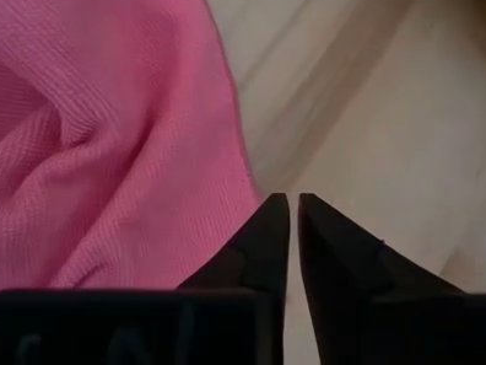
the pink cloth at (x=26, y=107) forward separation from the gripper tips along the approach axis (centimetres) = 4
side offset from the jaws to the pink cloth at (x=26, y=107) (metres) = left: 0.10
